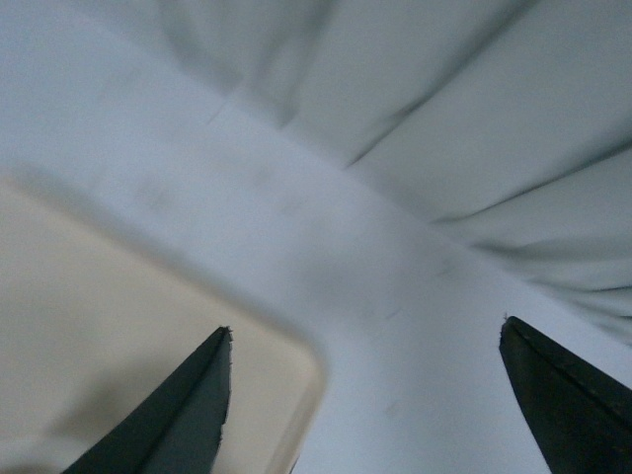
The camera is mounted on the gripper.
> Is pixel x=168, y=441 or is pixel x=409, y=151 the farther one from the camera?
Options: pixel x=409, y=151 | pixel x=168, y=441
pixel x=409, y=151
> Work out how far pixel x=248, y=242 is from the camera's viewpoint.
Options: 27.5 cm | 13.3 cm
27.5 cm
> Estimate depth: pixel x=363, y=236.
Options: 17.0 cm | 29.1 cm | 9.9 cm | 5.8 cm
29.1 cm
> What's the distance to pixel x=192, y=248 from the camera position?
Options: 54.0 cm | 13.3 cm | 26.8 cm
26.8 cm
> Estimate the distance that separates pixel x=168, y=441 and pixel x=248, y=242.
Options: 21.2 cm | 42.1 cm
21.2 cm
> Where along the depth axis is pixel x=179, y=273, counting from the camera?
Options: 16.7 cm | 26.3 cm
26.3 cm
